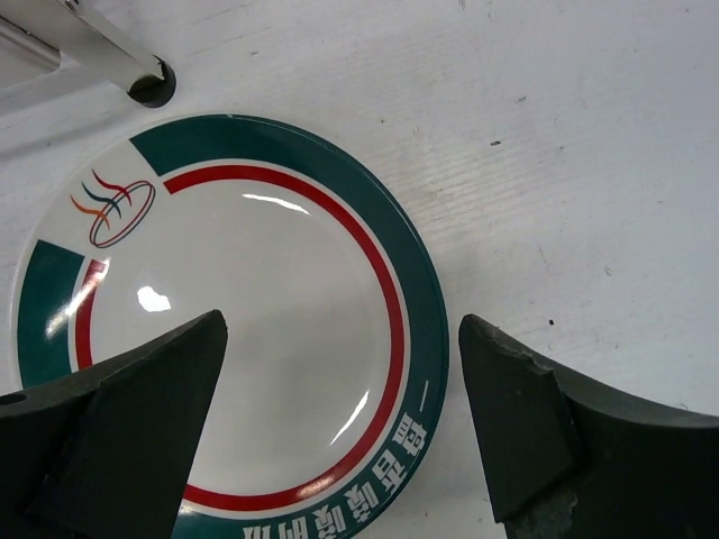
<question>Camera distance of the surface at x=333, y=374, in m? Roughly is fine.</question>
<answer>0.20 m</answer>
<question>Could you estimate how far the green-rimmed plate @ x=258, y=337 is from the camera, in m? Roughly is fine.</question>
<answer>0.21 m</answer>
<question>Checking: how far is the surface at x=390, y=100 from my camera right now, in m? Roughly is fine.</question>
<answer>0.20 m</answer>
